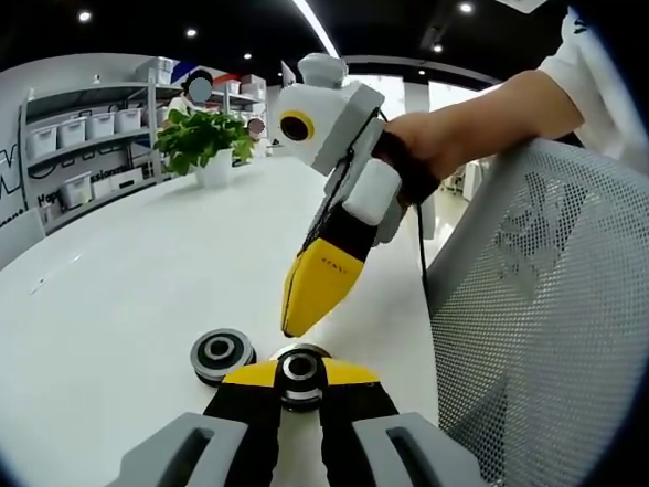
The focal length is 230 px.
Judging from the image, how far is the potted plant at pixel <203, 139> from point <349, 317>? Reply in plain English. Somewhere around 732 millimetres.
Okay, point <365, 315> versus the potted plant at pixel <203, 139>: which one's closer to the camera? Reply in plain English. Point <365, 315> is nearer.
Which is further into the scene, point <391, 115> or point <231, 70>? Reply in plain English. Probably point <391, 115>.
